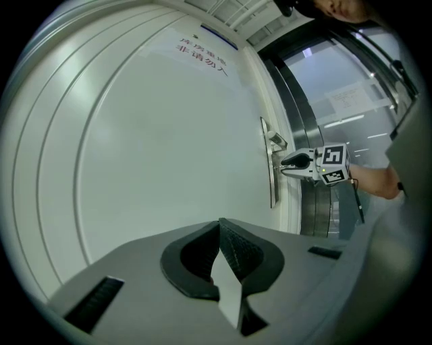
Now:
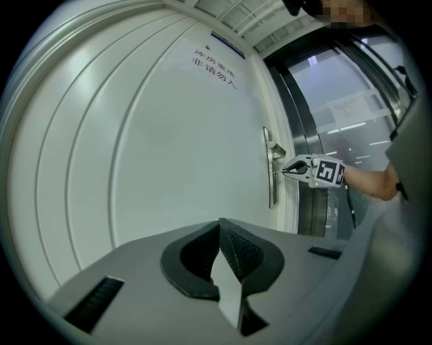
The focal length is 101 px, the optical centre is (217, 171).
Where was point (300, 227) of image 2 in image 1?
[303, 227]
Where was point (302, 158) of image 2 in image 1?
[304, 151]
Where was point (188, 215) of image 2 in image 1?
[168, 223]
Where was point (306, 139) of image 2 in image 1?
[306, 132]
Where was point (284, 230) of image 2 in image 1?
[287, 230]
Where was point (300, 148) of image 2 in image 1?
[300, 142]
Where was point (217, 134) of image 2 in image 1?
[204, 122]
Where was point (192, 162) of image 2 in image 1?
[171, 155]
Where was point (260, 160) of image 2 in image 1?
[259, 153]
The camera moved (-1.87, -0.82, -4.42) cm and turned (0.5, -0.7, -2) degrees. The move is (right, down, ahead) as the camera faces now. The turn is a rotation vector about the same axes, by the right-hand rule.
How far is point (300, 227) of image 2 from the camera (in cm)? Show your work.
Same point in image 1: (303, 227)
Lens distortion: too large to triangulate
Depth ≈ 50.5 cm
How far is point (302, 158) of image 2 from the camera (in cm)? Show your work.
Same point in image 1: (304, 151)
Lens distortion: too large to triangulate
Depth ≈ 28.2 cm
